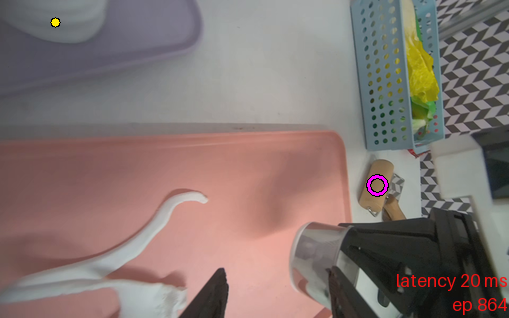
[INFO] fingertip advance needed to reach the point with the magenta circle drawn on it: 23 cm
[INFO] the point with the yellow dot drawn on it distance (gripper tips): 20 cm
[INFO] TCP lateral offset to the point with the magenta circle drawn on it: 22 cm to the right
